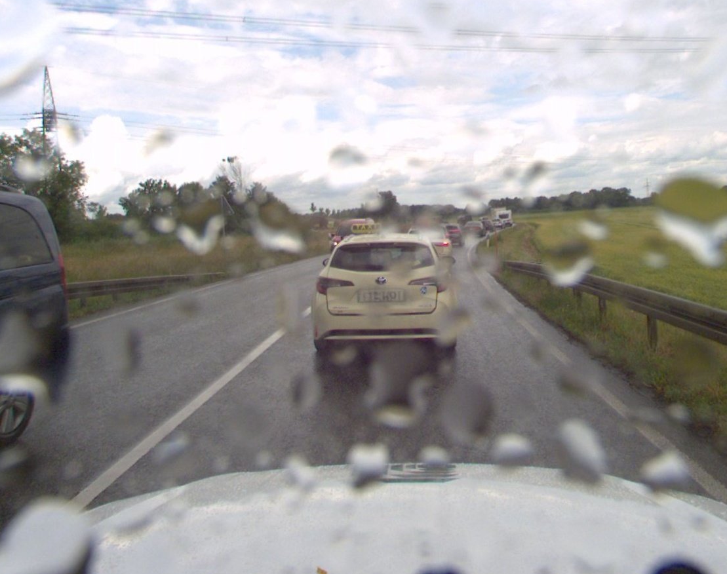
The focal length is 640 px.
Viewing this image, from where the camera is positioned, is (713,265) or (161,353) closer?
(161,353)

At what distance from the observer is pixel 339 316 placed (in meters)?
7.00

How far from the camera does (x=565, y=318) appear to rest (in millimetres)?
9434

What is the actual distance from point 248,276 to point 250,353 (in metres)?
12.6

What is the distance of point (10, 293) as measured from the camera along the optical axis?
4835mm

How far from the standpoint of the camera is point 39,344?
16.8ft

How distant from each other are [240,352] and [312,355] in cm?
105

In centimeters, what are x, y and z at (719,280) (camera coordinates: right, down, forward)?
(1139, -25, 1974)

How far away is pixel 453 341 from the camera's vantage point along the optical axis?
23.6 feet

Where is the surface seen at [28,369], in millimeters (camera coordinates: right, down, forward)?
(-2570, 601, 5154)

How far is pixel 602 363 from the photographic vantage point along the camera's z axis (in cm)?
700

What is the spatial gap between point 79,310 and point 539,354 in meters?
4.91

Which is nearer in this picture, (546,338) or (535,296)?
(546,338)

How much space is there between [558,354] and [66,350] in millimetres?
5139

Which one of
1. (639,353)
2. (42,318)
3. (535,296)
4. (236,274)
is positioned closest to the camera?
(42,318)

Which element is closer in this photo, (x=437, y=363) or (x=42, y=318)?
(x=42, y=318)

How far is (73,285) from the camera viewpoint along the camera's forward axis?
18.8ft

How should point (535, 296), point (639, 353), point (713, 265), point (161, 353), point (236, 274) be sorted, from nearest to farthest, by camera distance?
1. point (639, 353)
2. point (161, 353)
3. point (535, 296)
4. point (236, 274)
5. point (713, 265)

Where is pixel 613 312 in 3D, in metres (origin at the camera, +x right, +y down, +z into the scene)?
(3.63, 0.35, 9.09)

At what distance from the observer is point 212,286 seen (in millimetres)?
17319

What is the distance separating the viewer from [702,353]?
252 inches

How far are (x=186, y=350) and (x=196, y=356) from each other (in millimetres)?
595

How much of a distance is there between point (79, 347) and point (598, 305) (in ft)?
22.5
